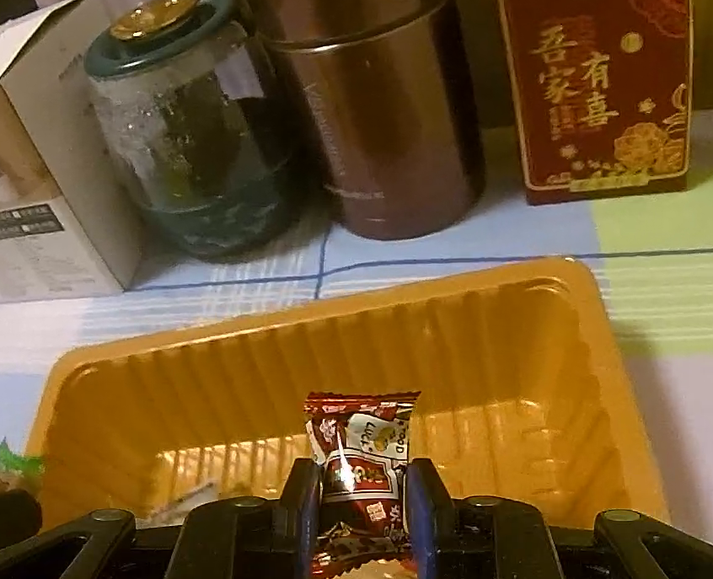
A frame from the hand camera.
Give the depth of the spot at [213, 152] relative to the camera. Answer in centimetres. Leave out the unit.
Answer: 37
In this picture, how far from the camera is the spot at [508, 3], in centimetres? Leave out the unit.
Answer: 29
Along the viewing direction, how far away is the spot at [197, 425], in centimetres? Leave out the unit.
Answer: 32
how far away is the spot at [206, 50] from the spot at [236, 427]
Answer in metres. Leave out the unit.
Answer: 0.21
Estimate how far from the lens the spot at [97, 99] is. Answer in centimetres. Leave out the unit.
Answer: 35
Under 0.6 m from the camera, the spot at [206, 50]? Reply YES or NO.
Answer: YES
